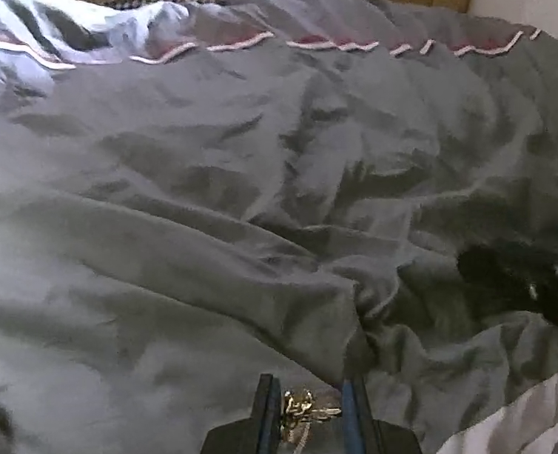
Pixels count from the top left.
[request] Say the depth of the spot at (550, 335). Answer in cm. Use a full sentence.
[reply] In this image, the depth of the spot at (550, 335) is roughly 25.1 cm.
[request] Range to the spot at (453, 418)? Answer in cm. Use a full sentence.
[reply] The estimated depth of the spot at (453, 418) from the camera is 21.2 cm.
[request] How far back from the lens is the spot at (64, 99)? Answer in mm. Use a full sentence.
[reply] In this image, the depth of the spot at (64, 99) is roughly 410 mm.
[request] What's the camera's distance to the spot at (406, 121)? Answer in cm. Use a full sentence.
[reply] Relative to the camera, the spot at (406, 121) sits at a depth of 41.0 cm.
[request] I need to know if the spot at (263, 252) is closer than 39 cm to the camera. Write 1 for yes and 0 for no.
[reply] 1
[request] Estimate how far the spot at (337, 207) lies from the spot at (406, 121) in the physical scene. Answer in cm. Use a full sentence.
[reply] The segment joining the spot at (406, 121) and the spot at (337, 207) has a length of 14.1 cm.
